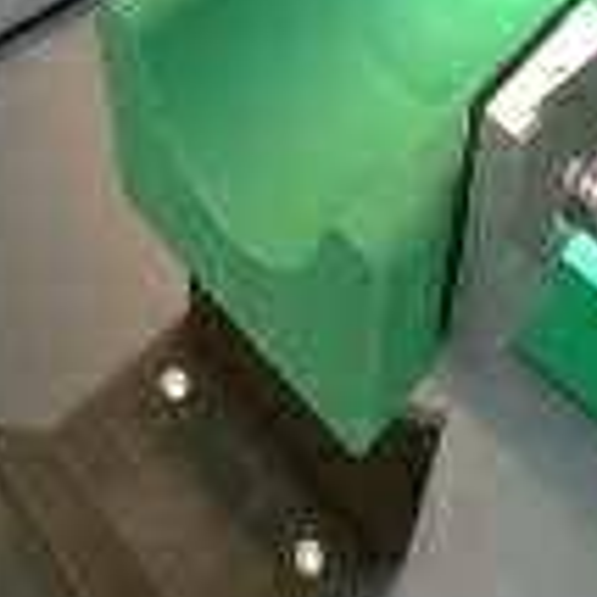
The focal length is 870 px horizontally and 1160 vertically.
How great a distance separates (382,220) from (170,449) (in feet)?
0.76

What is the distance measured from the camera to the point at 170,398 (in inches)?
13.58

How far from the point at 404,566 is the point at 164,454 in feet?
0.32

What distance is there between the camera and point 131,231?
396 mm

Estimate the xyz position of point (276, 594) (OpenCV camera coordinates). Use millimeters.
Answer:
(-8, 79, 309)

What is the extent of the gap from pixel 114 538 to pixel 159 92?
197 mm

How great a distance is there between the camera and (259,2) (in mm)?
150

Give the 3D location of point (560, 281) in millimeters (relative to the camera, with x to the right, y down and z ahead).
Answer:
(106, -5, 350)

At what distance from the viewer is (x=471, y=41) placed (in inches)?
6.34

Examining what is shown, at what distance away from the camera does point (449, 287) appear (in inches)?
5.11

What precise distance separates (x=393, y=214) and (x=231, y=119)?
0.130 feet

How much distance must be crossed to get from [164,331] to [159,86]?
23.4 centimetres

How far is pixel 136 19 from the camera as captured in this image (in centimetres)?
14.0

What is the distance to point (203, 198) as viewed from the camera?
0.466 feet

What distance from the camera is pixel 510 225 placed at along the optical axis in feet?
0.38

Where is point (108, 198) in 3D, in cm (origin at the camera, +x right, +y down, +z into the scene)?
(-8.8, -3.5, 40.5)

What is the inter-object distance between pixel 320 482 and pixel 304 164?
19.6cm

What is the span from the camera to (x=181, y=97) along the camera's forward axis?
143mm
